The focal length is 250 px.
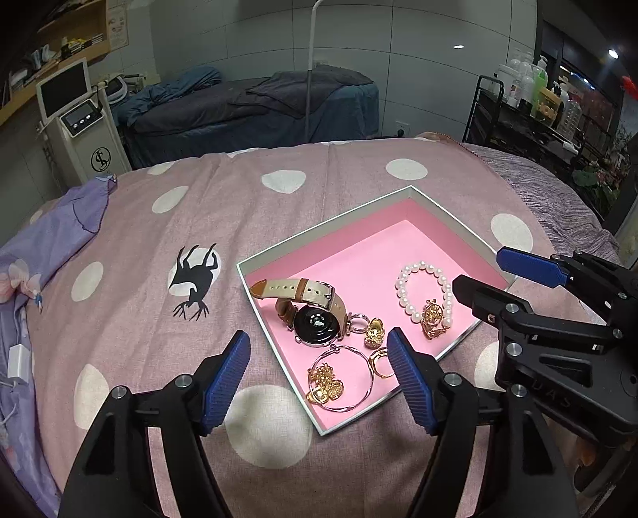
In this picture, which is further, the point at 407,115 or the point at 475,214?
the point at 407,115

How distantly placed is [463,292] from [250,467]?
18.6cm

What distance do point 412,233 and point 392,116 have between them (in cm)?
121.3

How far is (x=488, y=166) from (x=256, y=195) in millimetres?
387

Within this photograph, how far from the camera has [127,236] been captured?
0.940 ft

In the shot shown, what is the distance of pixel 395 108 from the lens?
1081 millimetres

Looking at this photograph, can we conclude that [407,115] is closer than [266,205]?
No

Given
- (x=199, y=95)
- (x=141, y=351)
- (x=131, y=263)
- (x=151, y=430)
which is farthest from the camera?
(x=199, y=95)

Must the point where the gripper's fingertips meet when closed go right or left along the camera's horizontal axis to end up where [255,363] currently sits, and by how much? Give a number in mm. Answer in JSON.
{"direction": "left", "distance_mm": 52}

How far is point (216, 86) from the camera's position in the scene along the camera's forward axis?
116.8cm

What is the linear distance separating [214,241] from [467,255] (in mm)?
282

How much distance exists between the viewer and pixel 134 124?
1.01 metres

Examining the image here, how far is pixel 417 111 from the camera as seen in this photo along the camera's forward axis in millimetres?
1036

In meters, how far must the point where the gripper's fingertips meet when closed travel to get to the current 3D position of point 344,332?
0.07

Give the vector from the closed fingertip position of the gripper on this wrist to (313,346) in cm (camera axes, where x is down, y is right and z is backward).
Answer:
(2.9, -0.5, -6.4)

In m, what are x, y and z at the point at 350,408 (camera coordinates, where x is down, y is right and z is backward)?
(0.104, 0.023, -0.160)

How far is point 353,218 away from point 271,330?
0.13m

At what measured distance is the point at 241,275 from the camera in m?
0.19

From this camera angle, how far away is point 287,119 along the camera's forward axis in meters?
0.72

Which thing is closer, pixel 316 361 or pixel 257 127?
pixel 316 361

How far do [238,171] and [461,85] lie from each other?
1.20m

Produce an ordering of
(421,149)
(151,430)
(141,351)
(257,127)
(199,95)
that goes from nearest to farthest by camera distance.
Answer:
(151,430) < (141,351) < (421,149) < (257,127) < (199,95)

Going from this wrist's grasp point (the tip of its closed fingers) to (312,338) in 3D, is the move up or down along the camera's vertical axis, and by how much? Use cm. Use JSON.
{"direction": "down", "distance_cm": 2.2}

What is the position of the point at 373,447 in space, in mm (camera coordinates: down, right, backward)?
(128, 39, -138)

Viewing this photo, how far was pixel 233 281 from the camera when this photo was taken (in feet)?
0.78

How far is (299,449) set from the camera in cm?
14.0

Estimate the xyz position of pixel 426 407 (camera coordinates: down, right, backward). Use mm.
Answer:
(45, 35, -65)
